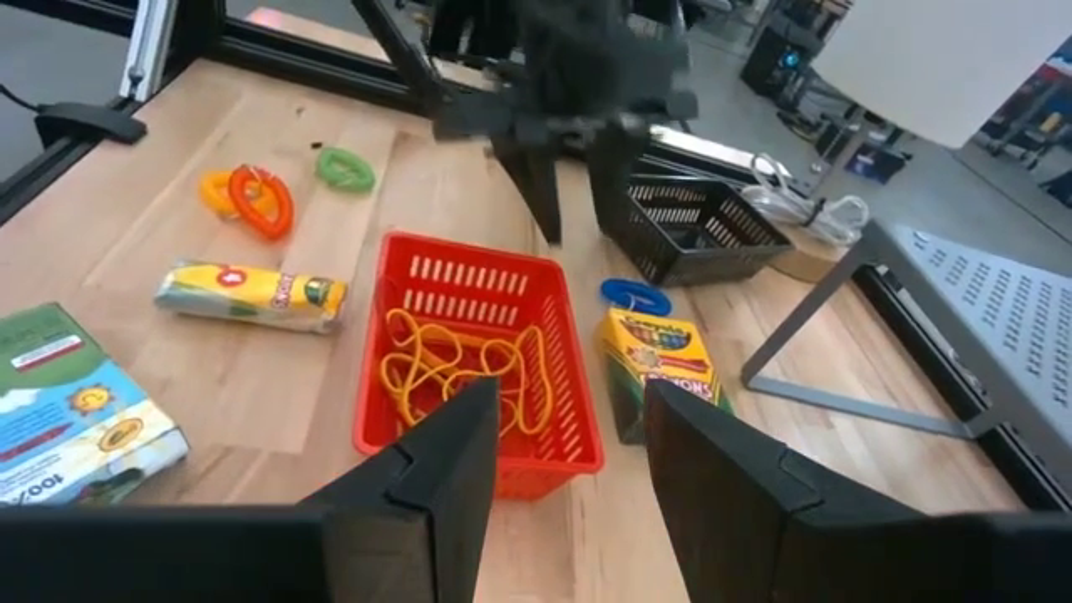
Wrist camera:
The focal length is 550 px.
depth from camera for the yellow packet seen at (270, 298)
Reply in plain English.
In this image, the depth of the yellow packet seen at (270, 298) is roughly 30.5 cm.
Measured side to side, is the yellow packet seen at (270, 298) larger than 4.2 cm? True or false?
false
